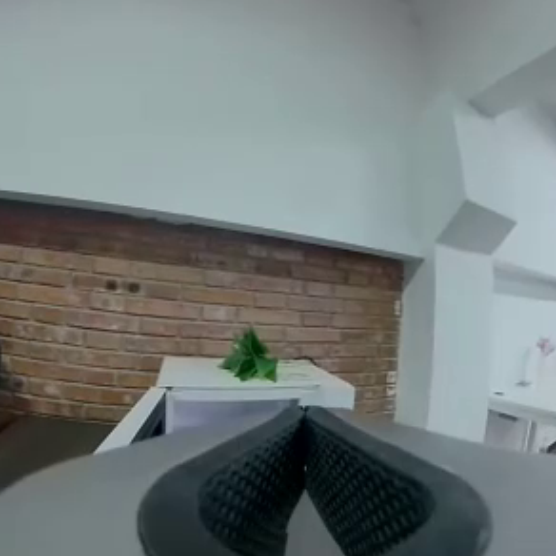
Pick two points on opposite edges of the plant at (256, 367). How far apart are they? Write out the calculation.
Physical size ≈ 11.2 cm
Edge pixels: (235, 346), (269, 380)
Size in the image = √((269 − 235)² + (380 − 346)²) = 48 px
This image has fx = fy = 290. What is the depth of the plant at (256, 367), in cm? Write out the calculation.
Depth = focal length × physical size / size in the image = 290 × 11.2 / 48 = 67.7 cm
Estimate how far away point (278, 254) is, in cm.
102.7
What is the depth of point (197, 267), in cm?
90.5
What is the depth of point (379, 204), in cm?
107.3
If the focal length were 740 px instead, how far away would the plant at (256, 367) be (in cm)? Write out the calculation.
Depth = focal length × physical size / size in the image = 740 × 11.2 / 48 = 172.7 cm
